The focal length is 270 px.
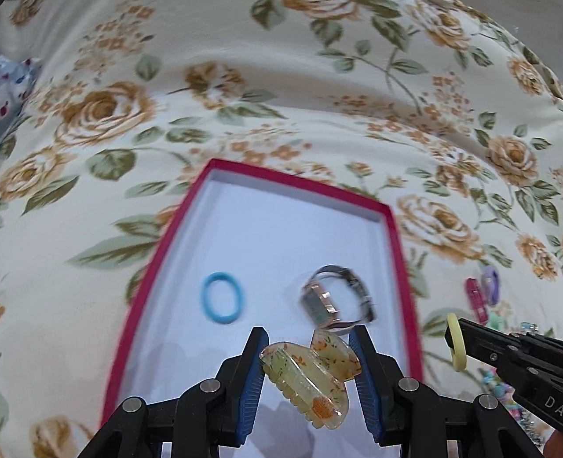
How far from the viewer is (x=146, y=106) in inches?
14.38

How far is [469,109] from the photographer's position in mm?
444

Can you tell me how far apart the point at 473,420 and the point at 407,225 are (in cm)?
28.8

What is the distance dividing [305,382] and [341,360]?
1.7 centimetres

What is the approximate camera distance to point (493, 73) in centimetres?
39.6

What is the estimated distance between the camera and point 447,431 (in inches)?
2.05

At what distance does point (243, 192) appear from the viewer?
11.55 inches

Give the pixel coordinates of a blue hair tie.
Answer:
[220, 298]

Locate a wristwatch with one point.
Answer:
(340,303)

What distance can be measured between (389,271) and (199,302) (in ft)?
0.602

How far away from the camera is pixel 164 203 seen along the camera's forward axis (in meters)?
0.272

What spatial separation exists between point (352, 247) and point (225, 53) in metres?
0.358

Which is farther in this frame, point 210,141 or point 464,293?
point 210,141

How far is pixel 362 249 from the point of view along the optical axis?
0.275 m

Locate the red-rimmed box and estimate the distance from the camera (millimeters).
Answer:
(393, 245), 267 millimeters

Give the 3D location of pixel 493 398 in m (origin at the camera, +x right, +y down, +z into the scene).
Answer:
(0.064, 0.050, 0.051)

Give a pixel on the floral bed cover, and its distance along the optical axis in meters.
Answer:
(260,95), 0.421 meters

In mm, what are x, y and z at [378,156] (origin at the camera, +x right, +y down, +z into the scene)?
(148, -117, 398)

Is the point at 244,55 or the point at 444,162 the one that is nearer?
the point at 244,55

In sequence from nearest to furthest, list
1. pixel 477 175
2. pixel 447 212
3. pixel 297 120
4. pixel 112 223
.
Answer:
1. pixel 112 223
2. pixel 447 212
3. pixel 297 120
4. pixel 477 175

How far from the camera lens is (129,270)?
0.202m
